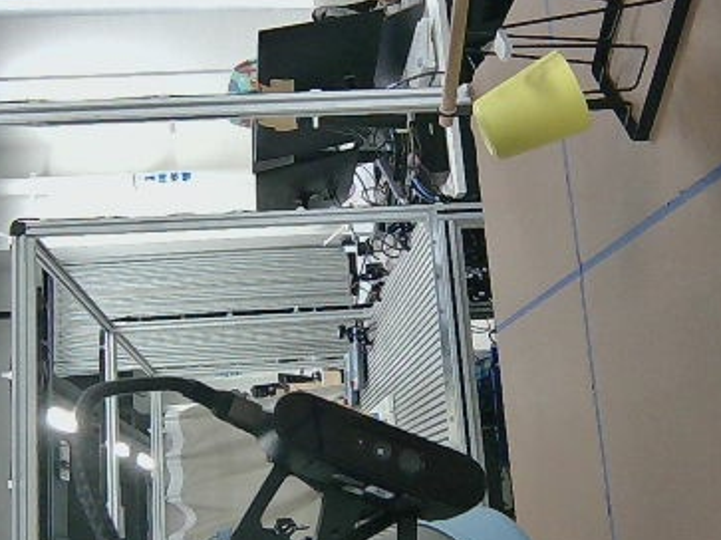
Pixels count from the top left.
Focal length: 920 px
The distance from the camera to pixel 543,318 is 47.2in.
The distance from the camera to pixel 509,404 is 54.6in.
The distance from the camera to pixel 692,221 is 30.8in.
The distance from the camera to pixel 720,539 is 29.9in.
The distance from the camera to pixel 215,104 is 57.7in.
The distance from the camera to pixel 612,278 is 37.9in.
